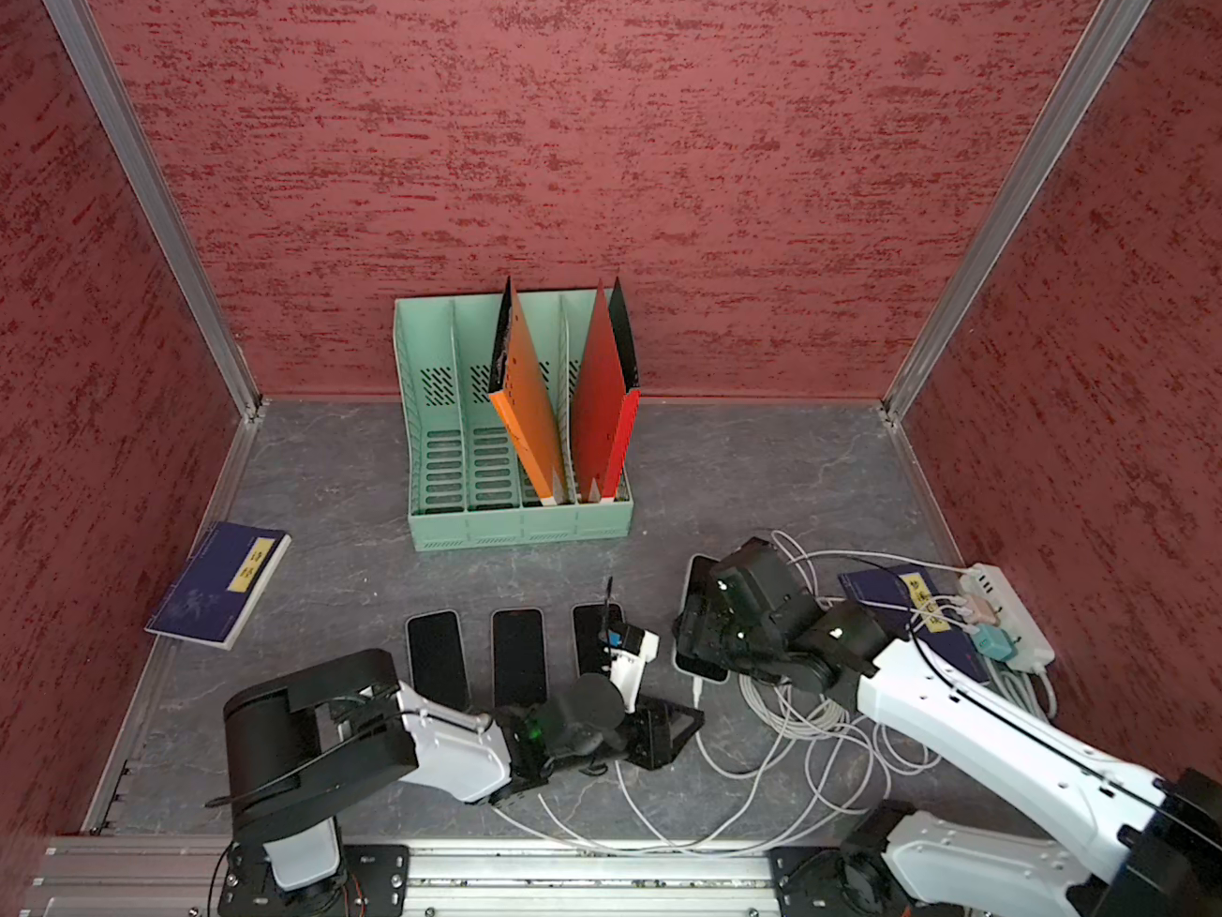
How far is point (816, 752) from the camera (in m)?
0.848
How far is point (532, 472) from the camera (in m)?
0.926
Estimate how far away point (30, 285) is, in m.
0.738
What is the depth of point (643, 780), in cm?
83.0
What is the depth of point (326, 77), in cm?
84.1
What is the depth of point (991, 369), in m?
1.026
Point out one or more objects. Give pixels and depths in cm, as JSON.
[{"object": "green plastic file organizer", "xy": [470, 485], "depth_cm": 111.2}, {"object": "white power strip", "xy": [1034, 652], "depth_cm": 90.3}, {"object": "orange folder", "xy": [521, 399], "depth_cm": 85.8}]
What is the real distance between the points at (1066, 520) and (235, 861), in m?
1.094
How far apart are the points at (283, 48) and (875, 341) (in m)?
1.001
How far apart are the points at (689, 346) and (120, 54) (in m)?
0.896
